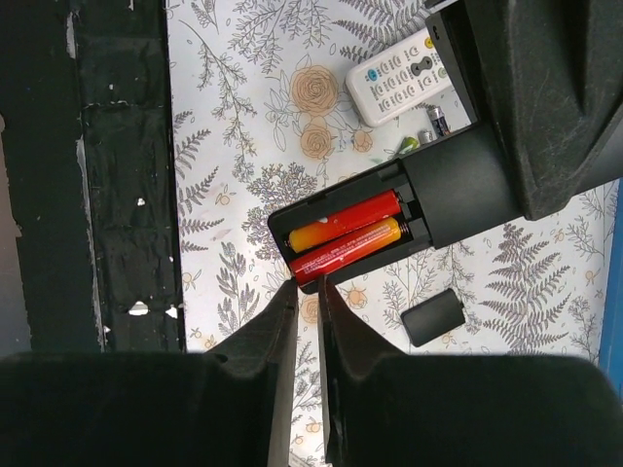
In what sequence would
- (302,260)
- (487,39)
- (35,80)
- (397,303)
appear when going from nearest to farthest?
(487,39) < (302,260) < (35,80) < (397,303)

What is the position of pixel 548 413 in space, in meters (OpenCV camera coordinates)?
(0.019, 0.014, 0.031)

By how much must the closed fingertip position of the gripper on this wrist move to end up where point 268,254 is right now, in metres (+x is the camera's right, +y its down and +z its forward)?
(-0.036, -0.005, 0.181)

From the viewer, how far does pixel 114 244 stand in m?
0.310

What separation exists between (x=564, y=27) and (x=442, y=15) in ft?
0.129

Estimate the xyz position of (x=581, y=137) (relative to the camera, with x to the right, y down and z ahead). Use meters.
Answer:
(0.085, -0.031, 0.119)

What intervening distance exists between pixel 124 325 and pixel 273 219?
24.4cm

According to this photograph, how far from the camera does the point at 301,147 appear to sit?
0.318 meters

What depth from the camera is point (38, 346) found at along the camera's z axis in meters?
0.313

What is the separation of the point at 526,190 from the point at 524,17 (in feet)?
0.169

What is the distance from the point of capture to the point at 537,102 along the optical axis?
11.4cm

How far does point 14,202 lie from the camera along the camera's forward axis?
0.292 m

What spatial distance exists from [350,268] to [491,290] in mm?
276

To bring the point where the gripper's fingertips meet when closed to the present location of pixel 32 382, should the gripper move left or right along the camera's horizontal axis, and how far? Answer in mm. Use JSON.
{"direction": "left", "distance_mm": 22}

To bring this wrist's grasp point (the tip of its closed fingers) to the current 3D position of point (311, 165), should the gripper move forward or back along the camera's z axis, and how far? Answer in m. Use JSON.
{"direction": "forward", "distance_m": 0.173}

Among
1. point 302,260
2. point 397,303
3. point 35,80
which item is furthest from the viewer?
point 397,303

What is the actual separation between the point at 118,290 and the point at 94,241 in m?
0.044

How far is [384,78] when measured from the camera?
0.297m

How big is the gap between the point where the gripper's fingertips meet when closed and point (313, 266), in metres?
0.011

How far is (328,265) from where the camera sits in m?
0.143

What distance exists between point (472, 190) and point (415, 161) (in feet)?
0.075

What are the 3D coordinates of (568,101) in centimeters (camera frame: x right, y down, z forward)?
(7.7, -4.1, 11.4)

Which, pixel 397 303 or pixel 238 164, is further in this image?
pixel 397 303

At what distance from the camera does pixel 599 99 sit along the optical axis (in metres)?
0.114

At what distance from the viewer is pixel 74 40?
280 millimetres

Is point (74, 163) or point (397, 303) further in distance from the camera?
point (397, 303)

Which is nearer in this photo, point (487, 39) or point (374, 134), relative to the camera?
point (487, 39)
